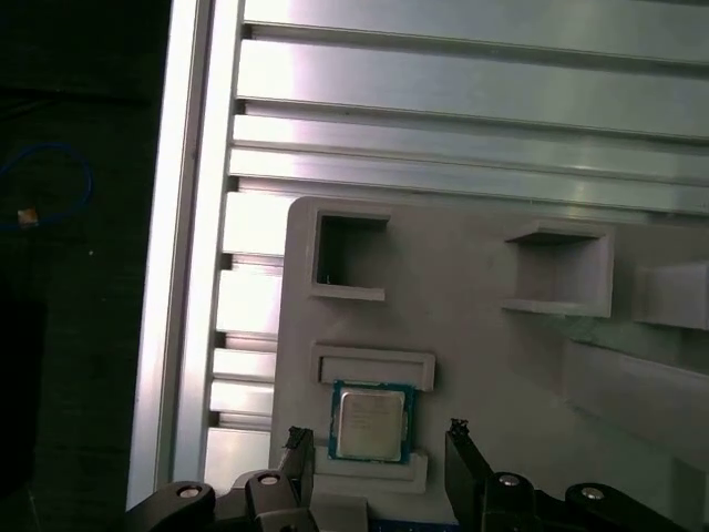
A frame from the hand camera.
What is the distance between the camera and the spot at pixel (599,284), in inches?
Answer:
7.1 in
What is the distance between the camera and the cpu near (370,423), in inches?
Answer:
7.9 in
What is the distance between the camera and the spot at pixel (156,436), in inches?
Answer:
8.6 in
What is the distance between the camera and the spot at pixel (564,469), in inches?
Answer:
8.5 in
What is the distance between the camera and the spot at pixel (409,394), in inches?
Answer:
8.0 in
What is the distance between the camera and the spot at pixel (121,152), in inches?
Answer:
42.1 in
What's the depth of the spot at pixel (567,390) in this frame, in inches?
Answer:
8.4 in
Depth reading at the spot at pixel (111,39), in inches?
Answer:
42.3 in
